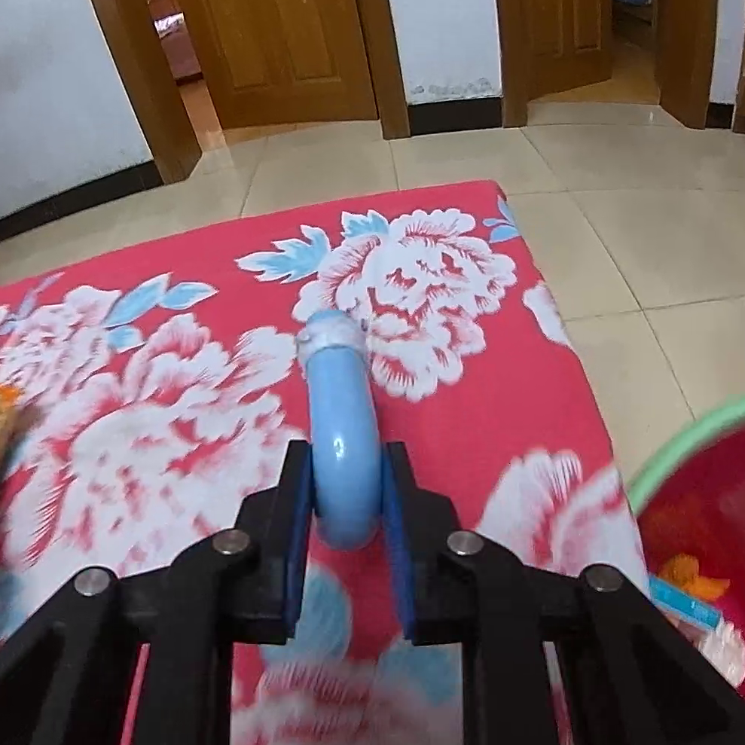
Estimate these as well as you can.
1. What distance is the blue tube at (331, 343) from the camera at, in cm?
15.0 centimeters.
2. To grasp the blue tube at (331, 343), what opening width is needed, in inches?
0.7 inches.
